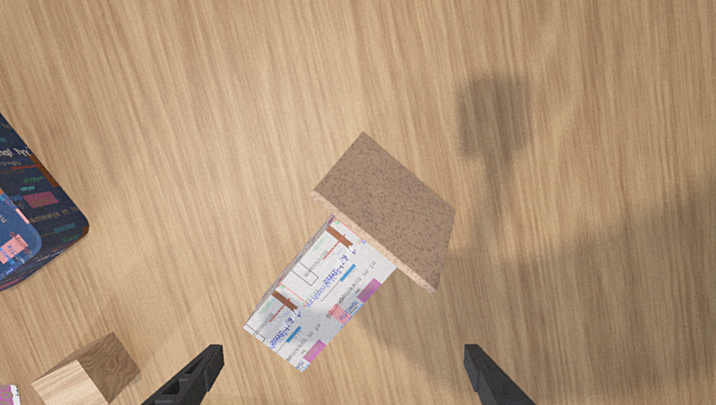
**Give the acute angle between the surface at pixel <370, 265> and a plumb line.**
90°

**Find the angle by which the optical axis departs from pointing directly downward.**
10°

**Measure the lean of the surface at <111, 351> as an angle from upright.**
0°

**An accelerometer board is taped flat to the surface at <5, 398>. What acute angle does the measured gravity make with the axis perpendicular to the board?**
0°

